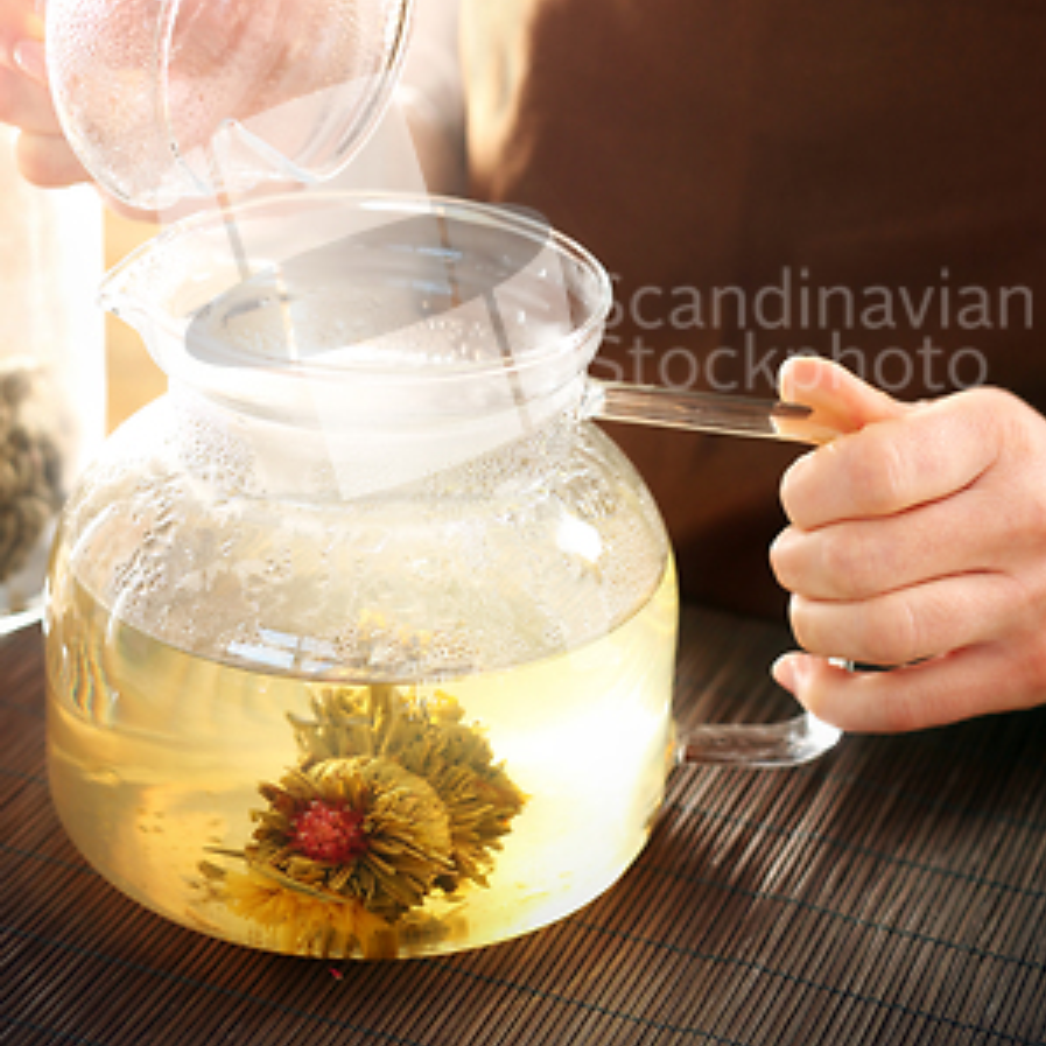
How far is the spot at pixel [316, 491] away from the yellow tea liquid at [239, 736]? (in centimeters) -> about 5.7 cm
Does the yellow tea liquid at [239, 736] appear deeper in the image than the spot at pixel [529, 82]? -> no
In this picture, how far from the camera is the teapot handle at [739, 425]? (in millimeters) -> about 545 mm
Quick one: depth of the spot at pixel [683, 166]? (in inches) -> about 30.2 in
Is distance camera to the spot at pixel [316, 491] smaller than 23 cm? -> no
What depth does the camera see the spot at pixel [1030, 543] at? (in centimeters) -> about 60.1 cm
